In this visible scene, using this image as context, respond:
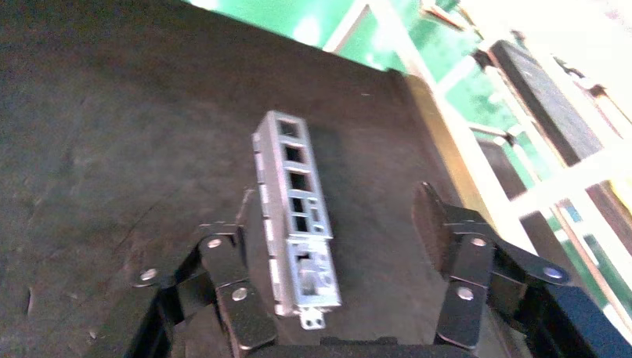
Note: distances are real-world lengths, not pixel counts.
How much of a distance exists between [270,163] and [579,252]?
5.860ft

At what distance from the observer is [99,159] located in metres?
0.171

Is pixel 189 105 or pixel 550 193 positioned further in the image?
pixel 550 193

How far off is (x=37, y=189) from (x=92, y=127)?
4.3 cm

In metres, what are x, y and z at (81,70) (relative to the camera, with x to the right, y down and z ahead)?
(-0.132, -0.061, 0.192)

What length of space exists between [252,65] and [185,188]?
0.133m

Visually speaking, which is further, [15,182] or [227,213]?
[227,213]

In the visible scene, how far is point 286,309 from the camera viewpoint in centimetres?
17.2

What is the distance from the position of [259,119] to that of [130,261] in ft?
0.434

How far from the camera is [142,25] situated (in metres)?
0.235

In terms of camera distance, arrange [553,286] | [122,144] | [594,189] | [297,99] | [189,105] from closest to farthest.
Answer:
[553,286] < [122,144] < [189,105] < [297,99] < [594,189]

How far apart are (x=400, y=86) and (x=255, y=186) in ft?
0.797

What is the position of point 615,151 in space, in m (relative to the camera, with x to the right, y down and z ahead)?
(0.413, -0.038, 0.465)

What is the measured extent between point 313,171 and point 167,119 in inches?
3.68

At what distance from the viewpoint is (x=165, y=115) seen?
0.678 feet

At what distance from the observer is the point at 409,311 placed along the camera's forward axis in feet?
0.745

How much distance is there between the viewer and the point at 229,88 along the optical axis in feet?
0.814

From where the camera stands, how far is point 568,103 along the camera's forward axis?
3.083ft

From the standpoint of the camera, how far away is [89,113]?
181mm

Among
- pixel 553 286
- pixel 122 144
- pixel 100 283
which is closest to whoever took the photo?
pixel 553 286

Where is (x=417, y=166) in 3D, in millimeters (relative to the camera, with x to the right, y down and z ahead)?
(96, -12, 325)

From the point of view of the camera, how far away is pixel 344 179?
0.264 m
